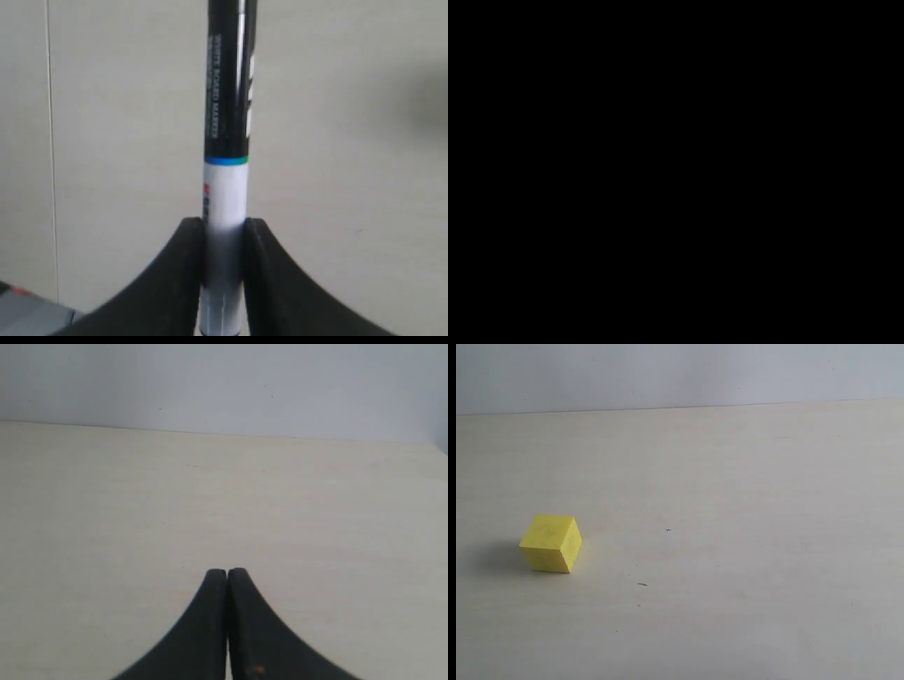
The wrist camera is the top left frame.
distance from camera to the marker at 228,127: 10.0 cm.
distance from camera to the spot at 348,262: 28.8 cm.
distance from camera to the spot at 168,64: 35.3 cm.
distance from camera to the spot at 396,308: 27.4 cm.
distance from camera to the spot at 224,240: 10.6 cm.
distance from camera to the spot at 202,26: 33.5 cm.
